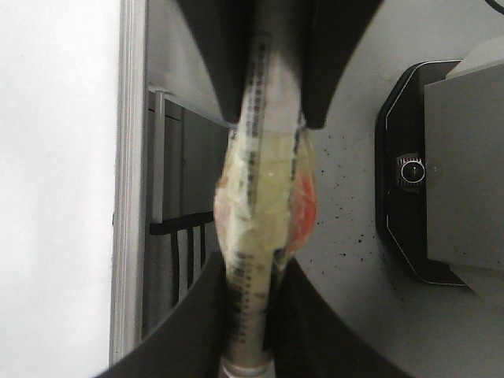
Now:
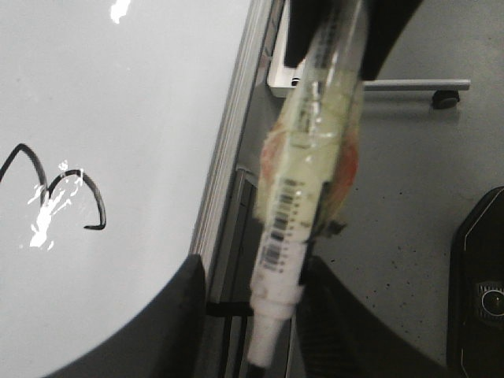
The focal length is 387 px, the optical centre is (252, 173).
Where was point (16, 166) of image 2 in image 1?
out of view
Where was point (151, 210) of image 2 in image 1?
[64, 152]
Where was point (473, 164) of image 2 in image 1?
[392, 45]
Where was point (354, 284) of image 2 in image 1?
hidden
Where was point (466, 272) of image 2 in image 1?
[388, 148]
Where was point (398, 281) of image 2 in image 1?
[331, 166]
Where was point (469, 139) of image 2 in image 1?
[387, 20]
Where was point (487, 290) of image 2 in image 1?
[405, 162]
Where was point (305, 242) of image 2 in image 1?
moved
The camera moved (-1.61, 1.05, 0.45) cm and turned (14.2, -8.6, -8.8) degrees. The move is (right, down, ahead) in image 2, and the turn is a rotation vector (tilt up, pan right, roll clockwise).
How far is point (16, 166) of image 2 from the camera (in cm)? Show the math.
In image 1: out of view, so can't triangulate
Depth by eye ≈ 22.4 cm
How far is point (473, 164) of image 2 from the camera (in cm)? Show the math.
In image 1: (392, 45)
Lens distortion: small
With the camera's turn undone = (392, 45) rotated by (-14.2, 8.6, 8.8) degrees = (466, 167)
Disparity in x = 466 − 473 = -7 px, too small to triangulate
Depth by eye ≈ 100.7 cm
